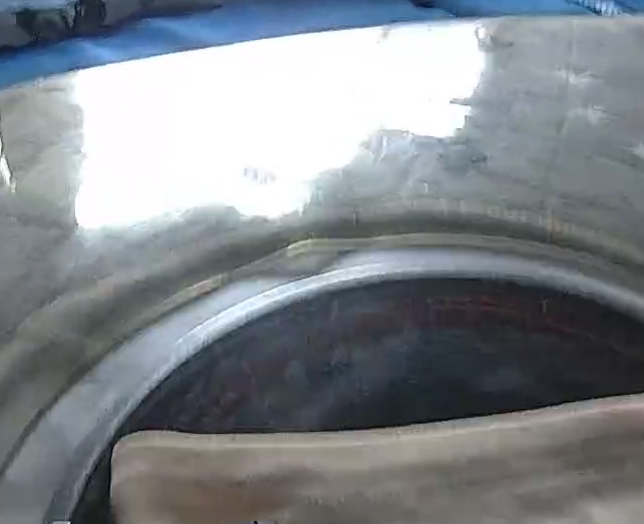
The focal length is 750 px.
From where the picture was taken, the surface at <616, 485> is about 0.17 meters away.
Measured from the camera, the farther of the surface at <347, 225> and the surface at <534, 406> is the surface at <347, 225>.
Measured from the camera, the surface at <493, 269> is 0.25 meters away.
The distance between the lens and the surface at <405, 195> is 0.28 meters.
